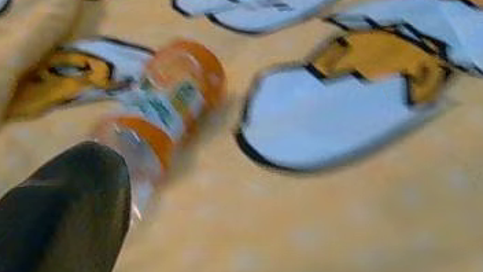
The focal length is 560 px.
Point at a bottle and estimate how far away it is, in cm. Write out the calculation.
Pixel: (180, 87)
Opposite edges: (117, 98), (183, 143)
Size in the image = √((183 − 117)² + (143 − 98)²) = 80 px
Real size ≈ 5.1 cm
Distance = focal length × real size ÷ size in the image = 560 × 5.1 ÷ 80 = 35.7 cm
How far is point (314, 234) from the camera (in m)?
0.28
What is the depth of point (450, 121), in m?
0.34
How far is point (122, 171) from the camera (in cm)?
10.4
